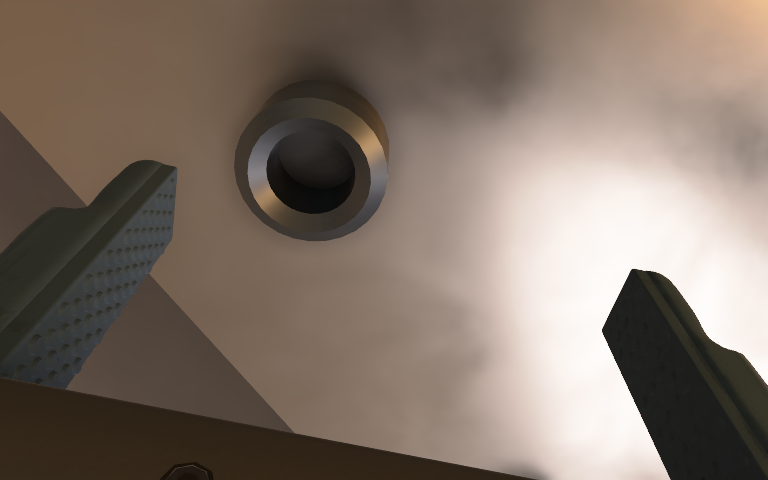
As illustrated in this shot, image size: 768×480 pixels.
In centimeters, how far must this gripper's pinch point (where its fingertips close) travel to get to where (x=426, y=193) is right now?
7.0

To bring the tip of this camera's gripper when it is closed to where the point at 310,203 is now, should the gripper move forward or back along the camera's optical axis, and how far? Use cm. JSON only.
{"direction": "forward", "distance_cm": 5.4}

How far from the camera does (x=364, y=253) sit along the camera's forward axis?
0.231m

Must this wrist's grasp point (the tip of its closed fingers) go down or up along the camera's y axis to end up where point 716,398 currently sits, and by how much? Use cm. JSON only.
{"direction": "down", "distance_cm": 2.5}

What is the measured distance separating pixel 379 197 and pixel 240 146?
0.045 metres

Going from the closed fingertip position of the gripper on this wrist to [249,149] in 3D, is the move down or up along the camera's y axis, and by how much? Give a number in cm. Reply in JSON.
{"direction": "up", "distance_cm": 3.1}

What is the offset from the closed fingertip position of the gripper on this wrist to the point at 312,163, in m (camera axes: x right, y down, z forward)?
(-0.029, -0.030, 0.061)

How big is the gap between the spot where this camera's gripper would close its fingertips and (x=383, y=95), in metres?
0.072

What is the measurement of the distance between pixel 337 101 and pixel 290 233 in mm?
46

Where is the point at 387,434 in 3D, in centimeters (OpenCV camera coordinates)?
(0.2, 8.6, 27.4)

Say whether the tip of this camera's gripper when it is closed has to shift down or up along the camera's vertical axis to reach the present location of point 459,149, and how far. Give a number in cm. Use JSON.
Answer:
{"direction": "up", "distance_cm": 3.4}

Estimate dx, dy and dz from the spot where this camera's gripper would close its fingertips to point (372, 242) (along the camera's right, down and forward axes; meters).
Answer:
(-0.009, -0.002, 0.076)

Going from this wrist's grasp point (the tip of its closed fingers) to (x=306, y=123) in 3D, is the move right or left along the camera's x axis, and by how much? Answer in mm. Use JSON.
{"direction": "left", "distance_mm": 27}

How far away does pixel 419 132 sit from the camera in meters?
0.209

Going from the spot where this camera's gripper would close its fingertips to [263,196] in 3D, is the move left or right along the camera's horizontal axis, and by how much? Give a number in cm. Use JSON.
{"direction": "left", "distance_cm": 4.2}

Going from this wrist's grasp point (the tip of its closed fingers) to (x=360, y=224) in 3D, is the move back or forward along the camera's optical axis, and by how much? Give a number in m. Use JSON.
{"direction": "forward", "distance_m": 0.048}

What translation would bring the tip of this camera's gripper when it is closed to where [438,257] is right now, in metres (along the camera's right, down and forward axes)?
(0.016, 0.003, 0.078)

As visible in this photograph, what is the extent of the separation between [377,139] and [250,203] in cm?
4.6

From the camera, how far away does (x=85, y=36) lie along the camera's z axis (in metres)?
0.198

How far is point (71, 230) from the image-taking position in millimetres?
109
